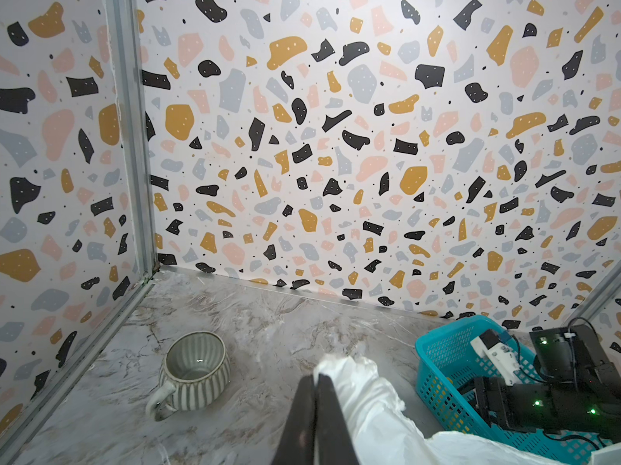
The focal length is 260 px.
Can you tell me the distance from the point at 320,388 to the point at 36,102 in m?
0.50

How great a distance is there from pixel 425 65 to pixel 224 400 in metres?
0.66

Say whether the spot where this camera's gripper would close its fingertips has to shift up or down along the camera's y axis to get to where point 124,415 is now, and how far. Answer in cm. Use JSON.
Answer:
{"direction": "down", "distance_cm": 19.6}

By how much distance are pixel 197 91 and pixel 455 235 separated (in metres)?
0.65

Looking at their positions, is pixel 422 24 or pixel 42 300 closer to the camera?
pixel 42 300

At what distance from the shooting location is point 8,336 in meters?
0.37

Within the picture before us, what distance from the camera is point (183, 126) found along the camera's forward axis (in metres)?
0.54

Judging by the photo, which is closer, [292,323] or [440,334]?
[440,334]

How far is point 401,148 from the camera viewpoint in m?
0.56

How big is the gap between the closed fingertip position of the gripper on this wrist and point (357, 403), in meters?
0.02

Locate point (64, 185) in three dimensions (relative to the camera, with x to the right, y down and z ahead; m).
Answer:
(-0.379, -0.067, 0.421)

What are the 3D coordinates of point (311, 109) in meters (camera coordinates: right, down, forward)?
(0.003, -0.225, 0.529)

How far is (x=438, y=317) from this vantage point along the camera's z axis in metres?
0.75

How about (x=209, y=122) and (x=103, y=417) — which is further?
(x=209, y=122)

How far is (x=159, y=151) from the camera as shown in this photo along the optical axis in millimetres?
563

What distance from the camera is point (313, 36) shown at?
18.85 inches

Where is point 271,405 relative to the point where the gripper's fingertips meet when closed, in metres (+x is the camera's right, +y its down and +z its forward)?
(-0.067, 0.218, 0.339)

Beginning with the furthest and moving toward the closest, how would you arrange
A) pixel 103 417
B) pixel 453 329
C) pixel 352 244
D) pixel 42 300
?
pixel 352 244
pixel 453 329
pixel 42 300
pixel 103 417

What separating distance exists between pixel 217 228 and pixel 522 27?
0.71 m

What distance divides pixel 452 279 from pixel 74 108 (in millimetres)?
854

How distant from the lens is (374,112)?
53.0 cm

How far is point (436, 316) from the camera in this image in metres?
0.76

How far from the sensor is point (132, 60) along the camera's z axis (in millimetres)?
482

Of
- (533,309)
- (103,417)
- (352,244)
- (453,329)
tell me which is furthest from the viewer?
(533,309)

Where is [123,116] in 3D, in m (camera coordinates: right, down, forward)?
(-0.343, -0.199, 0.506)

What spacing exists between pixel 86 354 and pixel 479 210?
2.825 ft

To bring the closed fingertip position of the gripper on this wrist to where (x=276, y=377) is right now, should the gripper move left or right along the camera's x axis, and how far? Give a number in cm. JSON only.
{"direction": "left", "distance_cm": 6.4}
